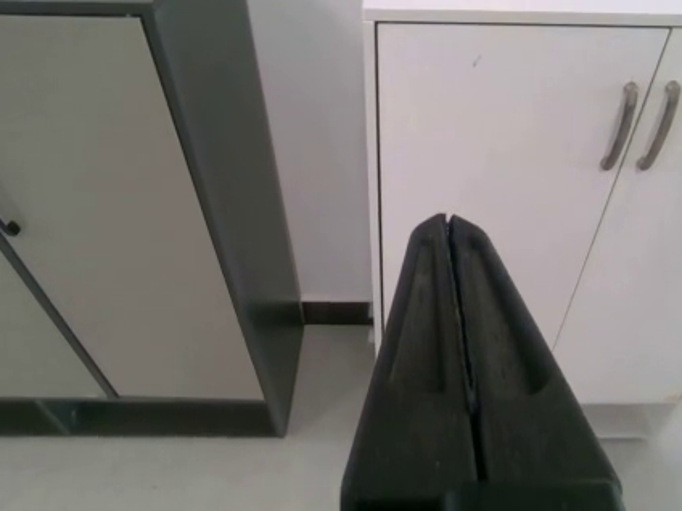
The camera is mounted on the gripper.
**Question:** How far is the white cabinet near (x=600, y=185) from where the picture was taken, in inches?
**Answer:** 19.7 in

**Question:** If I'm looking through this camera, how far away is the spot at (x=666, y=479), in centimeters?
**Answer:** 84.1 cm

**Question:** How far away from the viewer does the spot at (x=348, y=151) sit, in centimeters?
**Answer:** 81.9 cm

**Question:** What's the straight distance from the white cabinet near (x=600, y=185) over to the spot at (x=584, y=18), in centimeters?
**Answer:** 17.5 cm

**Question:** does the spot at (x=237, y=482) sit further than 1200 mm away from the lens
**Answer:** no

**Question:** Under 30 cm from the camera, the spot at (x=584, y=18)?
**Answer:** no

